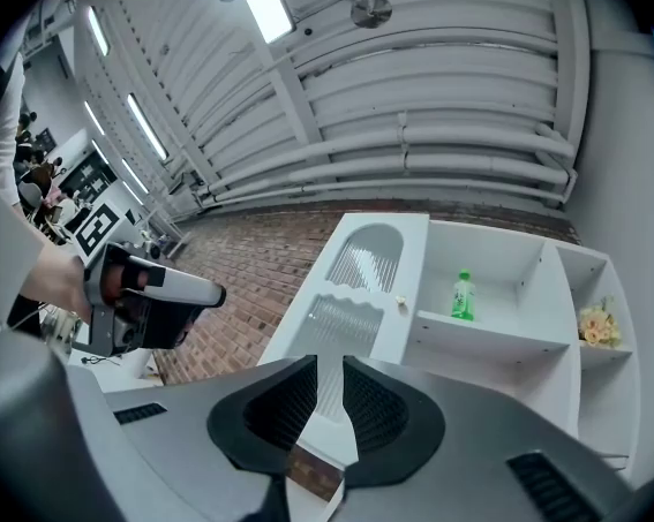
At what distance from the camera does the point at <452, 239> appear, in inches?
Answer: About 19.3 inches
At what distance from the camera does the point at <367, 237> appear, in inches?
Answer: About 21.0 inches
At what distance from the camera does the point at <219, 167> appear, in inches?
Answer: About 87.1 inches
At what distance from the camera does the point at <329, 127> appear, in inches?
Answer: About 50.3 inches
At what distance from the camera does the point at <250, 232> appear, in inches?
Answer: About 62.0 inches
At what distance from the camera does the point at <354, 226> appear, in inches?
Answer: About 22.7 inches
